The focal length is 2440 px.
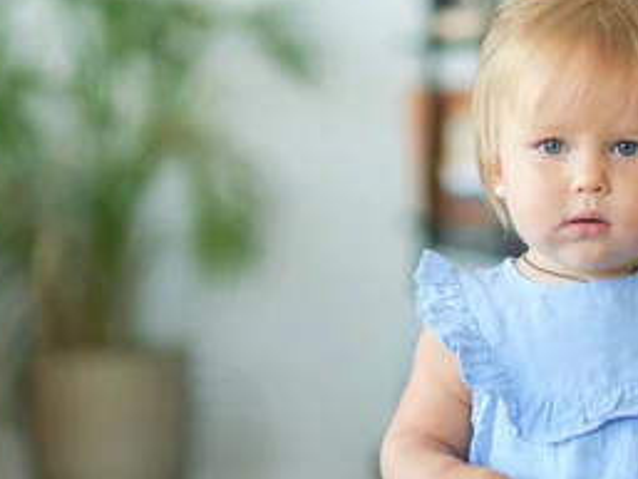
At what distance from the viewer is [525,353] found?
138cm

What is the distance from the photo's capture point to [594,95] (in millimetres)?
1348

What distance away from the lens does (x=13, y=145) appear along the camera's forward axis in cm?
438

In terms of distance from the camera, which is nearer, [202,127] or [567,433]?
[567,433]

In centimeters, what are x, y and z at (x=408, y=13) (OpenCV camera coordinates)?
(18, -46, 492)

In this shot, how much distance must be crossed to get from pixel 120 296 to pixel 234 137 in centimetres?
47

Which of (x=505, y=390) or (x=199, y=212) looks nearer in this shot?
(x=505, y=390)

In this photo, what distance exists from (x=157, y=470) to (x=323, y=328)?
2.01 ft

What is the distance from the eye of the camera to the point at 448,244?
4.20m

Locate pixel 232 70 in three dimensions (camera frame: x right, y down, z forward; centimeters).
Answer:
(-17, -33, 482)

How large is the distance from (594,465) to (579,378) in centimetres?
5

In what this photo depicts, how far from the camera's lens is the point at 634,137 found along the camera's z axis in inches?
53.3

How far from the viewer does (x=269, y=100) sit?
4854 millimetres

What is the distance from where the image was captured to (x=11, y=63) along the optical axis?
4.52 m

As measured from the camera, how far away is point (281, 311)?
4.89 m

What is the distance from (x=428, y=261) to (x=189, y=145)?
3.06m

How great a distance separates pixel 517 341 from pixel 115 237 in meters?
3.07

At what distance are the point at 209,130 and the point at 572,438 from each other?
3.38m

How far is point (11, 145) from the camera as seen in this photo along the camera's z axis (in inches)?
172

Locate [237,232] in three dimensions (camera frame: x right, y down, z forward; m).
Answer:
(-0.15, -0.01, 4.46)

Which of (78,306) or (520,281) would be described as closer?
(520,281)
